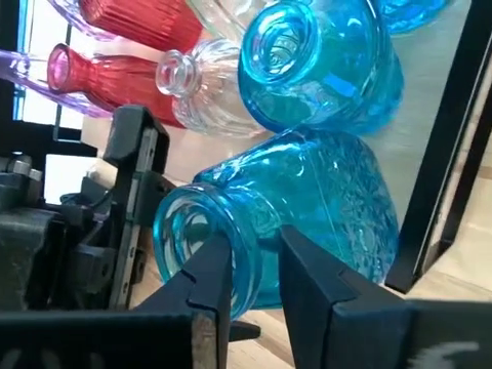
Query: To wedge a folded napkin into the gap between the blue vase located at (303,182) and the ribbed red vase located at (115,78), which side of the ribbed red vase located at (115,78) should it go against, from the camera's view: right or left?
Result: Right
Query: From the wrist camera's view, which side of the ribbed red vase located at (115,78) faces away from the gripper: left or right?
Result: Left
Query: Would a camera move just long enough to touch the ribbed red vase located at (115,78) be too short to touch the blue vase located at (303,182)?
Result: No
